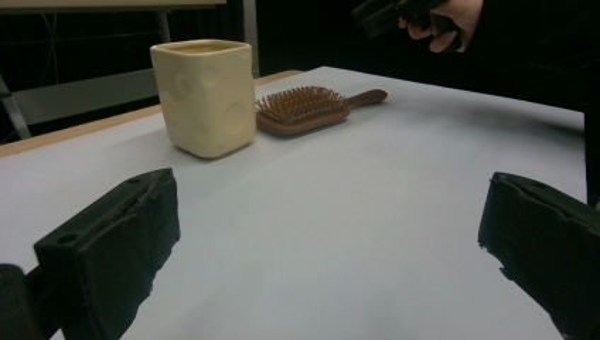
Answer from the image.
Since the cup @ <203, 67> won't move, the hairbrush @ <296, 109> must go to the left in the image to meet it.
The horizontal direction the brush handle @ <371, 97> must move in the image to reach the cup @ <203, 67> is left.
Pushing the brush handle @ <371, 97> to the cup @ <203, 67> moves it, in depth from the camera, closer
